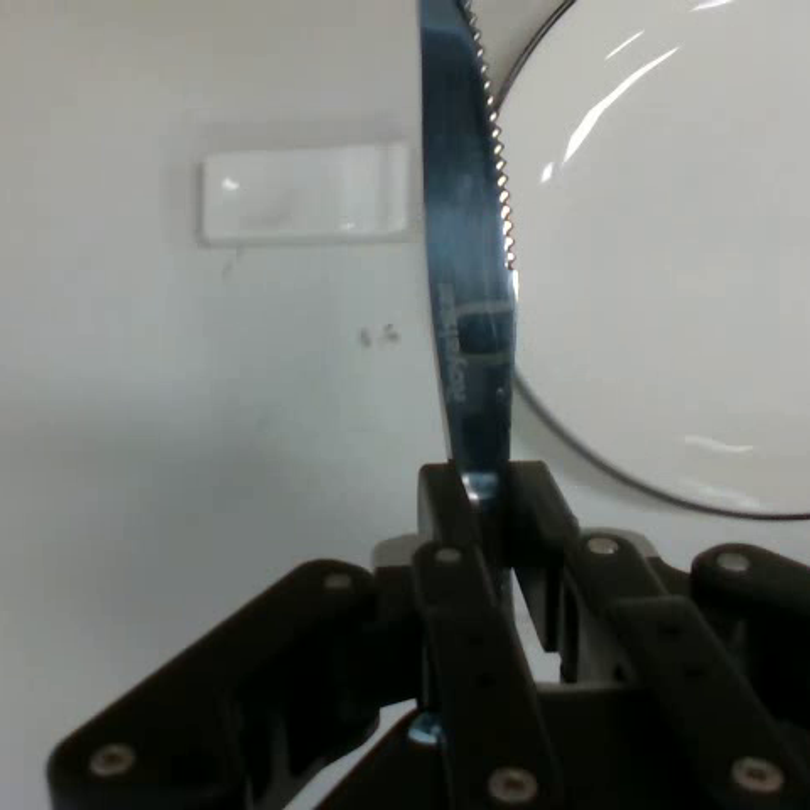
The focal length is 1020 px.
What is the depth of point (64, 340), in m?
0.394
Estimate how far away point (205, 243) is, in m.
0.380
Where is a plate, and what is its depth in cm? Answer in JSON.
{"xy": [682, 139], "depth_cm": 33.7}
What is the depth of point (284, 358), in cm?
37.2
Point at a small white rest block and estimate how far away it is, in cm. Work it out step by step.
Pixel: (348, 193)
Endpoints: (203, 202), (408, 190)
Size in pixels = √((408 − 203)² + (202 − 190)²) = 205 px
Real size ≈ 7.4 cm
Depth = focal length × real size ÷ size in pixels = 1020 × 7.4 ÷ 205 = 36.8 cm
